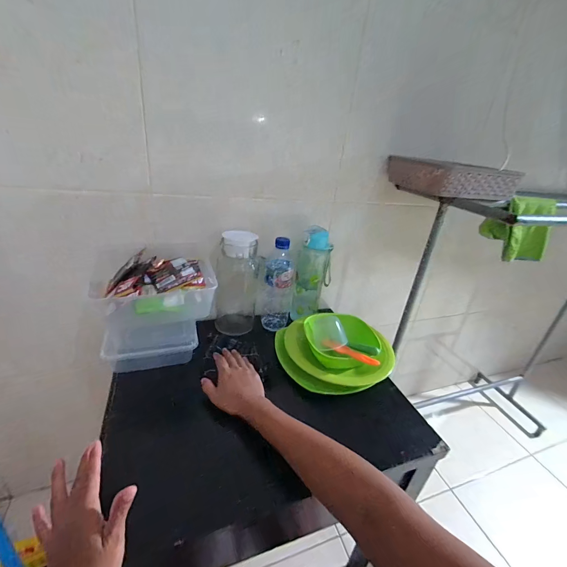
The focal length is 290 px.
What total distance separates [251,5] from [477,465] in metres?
1.732

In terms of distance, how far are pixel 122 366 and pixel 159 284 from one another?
0.181 metres

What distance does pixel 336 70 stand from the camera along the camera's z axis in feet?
1.869

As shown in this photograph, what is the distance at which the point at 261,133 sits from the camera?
0.613 meters

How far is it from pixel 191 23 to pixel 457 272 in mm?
1445

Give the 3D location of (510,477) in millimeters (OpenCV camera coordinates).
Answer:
(921, 786, 1179)

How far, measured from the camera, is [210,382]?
20.42 inches

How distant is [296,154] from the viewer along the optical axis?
0.652m

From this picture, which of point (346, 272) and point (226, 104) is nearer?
point (226, 104)

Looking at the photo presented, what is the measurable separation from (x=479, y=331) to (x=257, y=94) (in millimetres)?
1493

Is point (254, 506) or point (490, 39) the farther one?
point (490, 39)

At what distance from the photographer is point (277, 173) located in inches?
26.03

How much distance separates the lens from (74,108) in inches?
19.40

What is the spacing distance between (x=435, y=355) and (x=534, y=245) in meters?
0.856

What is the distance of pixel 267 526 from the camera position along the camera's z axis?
1.728 ft

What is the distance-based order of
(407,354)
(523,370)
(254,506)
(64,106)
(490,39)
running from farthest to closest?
(523,370), (407,354), (490,39), (254,506), (64,106)

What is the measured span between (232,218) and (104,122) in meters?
0.278

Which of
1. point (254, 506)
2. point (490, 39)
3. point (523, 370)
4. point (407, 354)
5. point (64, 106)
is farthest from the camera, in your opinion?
point (523, 370)

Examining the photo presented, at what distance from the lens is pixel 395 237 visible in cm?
76.5

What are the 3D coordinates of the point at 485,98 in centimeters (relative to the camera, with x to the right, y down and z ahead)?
(51.6, -47.2, 73.6)

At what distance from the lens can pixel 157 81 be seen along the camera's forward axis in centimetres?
50.8

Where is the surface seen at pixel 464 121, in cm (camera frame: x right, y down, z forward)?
(50.6, -45.4, 80.8)

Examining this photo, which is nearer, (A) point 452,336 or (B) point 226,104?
(B) point 226,104
